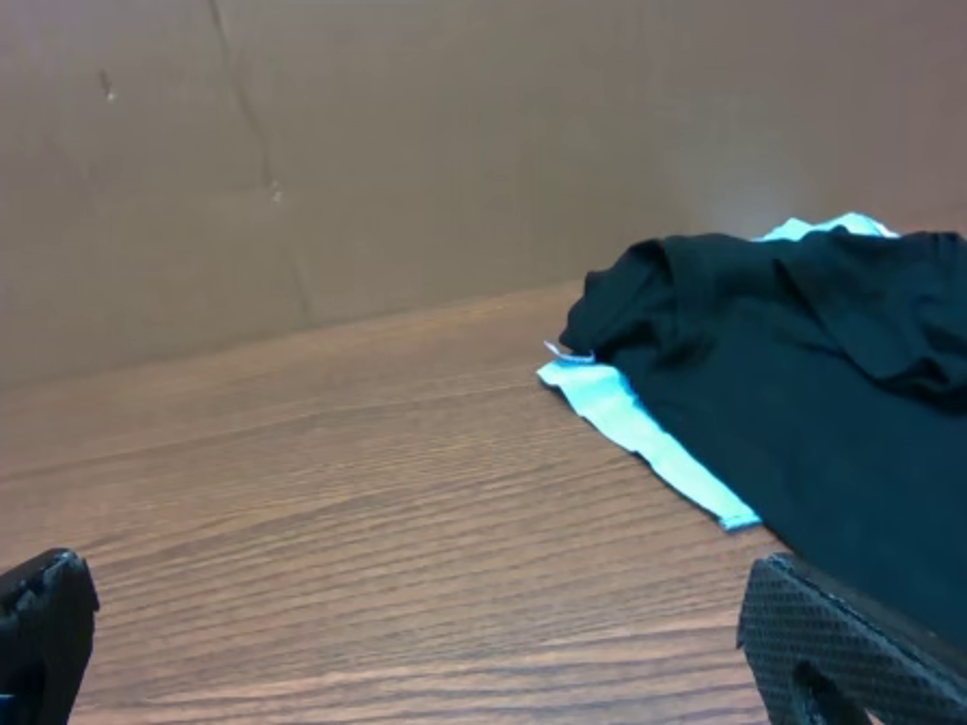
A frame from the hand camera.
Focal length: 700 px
Q: Which way is the fabric at column 592, row 387, left or right of the gripper jaws?
A: right
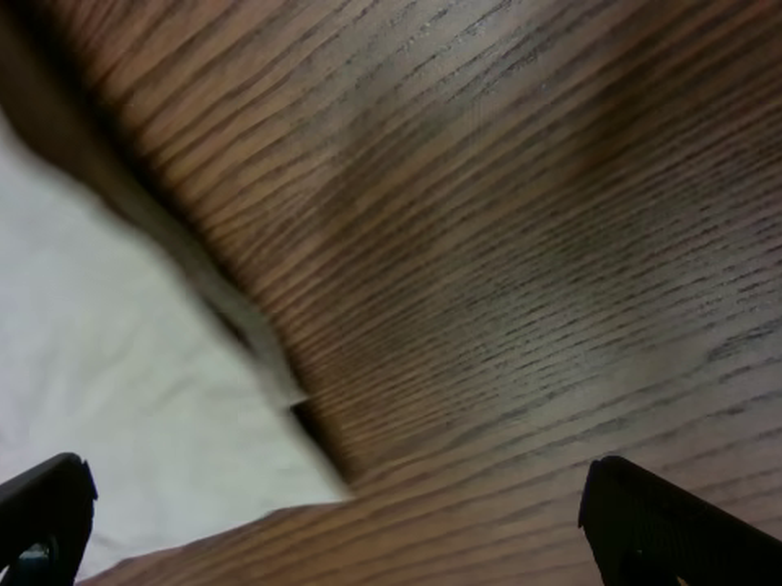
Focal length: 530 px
Q: Which way is the fabric at column 25, row 344, left or right of the gripper jaws?
A: left
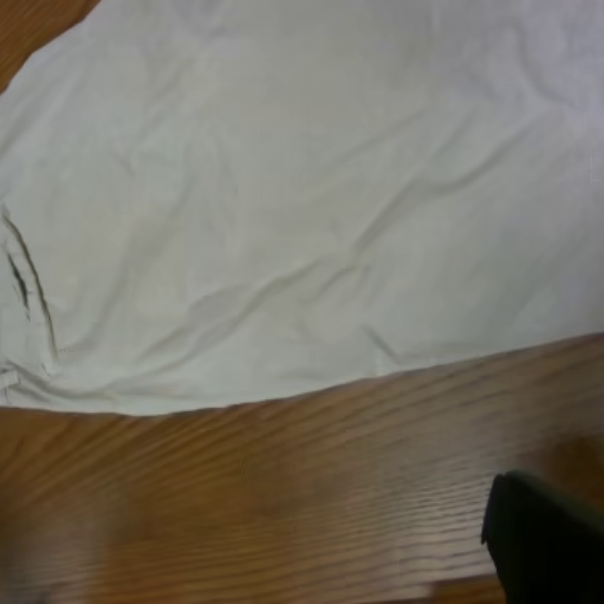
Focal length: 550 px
Q: Which way is the fabric at column 277, row 198, left or right of the gripper jaws?
A: right
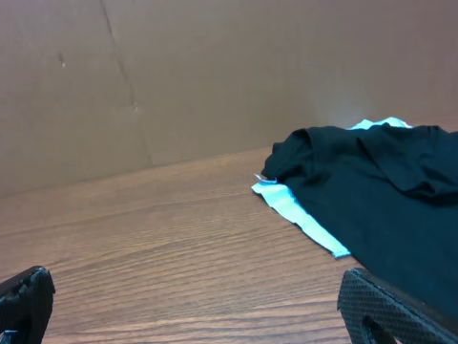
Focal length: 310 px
Q: Which way is the black garment at column 396, row 186, left or right of the gripper jaws?
A: right
